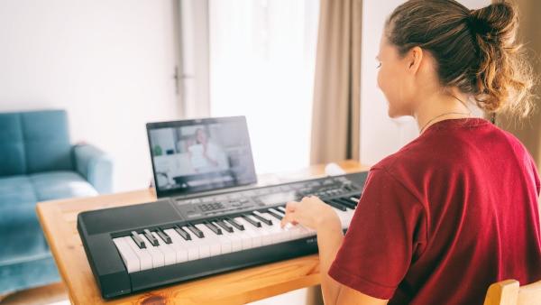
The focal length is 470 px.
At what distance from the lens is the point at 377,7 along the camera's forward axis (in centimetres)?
196

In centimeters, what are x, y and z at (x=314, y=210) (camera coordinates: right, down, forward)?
(10, 13, 108)

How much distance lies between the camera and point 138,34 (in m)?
3.74

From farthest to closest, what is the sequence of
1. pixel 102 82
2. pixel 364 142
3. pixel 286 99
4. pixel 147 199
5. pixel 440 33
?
pixel 102 82 → pixel 286 99 → pixel 364 142 → pixel 147 199 → pixel 440 33

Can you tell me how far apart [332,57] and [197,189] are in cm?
104

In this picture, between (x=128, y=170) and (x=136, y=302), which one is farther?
(x=128, y=170)

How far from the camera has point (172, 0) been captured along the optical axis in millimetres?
3830

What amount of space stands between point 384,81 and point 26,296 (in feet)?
7.58

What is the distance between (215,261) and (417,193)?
53 cm

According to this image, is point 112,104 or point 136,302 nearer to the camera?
point 136,302

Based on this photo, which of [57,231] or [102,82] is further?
[102,82]

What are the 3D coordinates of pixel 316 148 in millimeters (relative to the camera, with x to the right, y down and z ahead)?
(227, -20, 2314)

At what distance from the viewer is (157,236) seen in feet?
3.79

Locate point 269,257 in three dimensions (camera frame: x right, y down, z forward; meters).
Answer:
(0.00, 0.26, 1.16)

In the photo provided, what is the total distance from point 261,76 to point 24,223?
159cm

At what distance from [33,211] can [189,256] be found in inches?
73.2

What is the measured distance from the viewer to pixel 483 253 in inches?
32.8

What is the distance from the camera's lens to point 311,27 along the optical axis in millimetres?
2496

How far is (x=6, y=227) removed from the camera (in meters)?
2.47

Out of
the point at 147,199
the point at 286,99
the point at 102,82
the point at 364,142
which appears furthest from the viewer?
the point at 102,82

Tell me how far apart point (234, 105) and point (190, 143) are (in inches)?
76.4

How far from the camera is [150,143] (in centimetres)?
142

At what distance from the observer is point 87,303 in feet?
3.19
